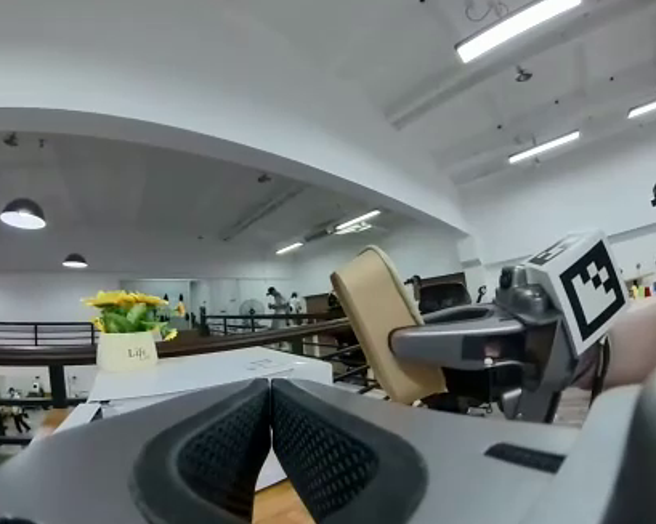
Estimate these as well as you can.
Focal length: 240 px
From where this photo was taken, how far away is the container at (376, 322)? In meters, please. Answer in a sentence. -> The container at (376, 322) is at a depth of 0.21 metres.
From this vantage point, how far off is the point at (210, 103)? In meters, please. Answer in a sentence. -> The point at (210, 103) is at a depth of 1.22 metres.
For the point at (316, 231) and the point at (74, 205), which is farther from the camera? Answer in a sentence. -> Depth comparison of the point at (316, 231) and the point at (74, 205): the farther is the point at (316, 231).
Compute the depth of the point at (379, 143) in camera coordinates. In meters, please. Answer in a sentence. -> The camera sees the point at (379, 143) at a depth of 2.66 metres.
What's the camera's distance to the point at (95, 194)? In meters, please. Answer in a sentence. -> The camera sees the point at (95, 194) at a depth of 2.52 metres.
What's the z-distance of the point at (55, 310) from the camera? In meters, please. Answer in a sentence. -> The point at (55, 310) lies at roughly 2.84 metres from the camera.
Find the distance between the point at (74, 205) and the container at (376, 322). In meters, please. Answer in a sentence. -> The estimated distance from the container at (376, 322) to the point at (74, 205) is 4.72 metres.
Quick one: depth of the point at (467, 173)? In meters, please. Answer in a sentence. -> The camera is separated from the point at (467, 173) by 4.44 metres.
